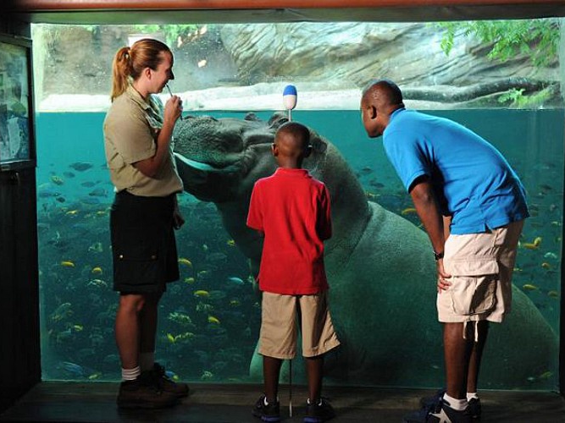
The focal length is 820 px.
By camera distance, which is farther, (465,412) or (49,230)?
(49,230)

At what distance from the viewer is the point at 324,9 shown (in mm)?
3818

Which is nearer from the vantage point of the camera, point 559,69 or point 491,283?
point 491,283

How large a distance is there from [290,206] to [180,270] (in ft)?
4.82

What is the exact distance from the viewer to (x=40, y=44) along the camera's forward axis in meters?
4.65

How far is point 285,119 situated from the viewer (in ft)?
15.8

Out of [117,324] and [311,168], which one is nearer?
[117,324]

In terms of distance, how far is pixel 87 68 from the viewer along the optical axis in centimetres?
475

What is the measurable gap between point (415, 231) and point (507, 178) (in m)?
1.49

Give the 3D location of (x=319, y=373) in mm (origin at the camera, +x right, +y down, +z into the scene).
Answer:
(172, 750, 3787)

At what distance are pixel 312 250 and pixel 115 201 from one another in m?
0.98

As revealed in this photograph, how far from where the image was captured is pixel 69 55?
15.5ft

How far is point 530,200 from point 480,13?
119cm

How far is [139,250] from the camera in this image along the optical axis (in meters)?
3.83

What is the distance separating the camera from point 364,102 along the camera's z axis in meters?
3.64

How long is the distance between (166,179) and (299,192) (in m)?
0.66

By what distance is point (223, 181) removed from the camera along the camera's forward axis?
189 inches

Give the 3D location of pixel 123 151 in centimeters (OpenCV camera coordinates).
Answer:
(-73, -28, 374)

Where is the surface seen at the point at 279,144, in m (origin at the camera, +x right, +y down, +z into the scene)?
(-0.02, -0.30, 3.69)

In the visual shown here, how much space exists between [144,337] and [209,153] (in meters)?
1.22

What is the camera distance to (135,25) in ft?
15.6
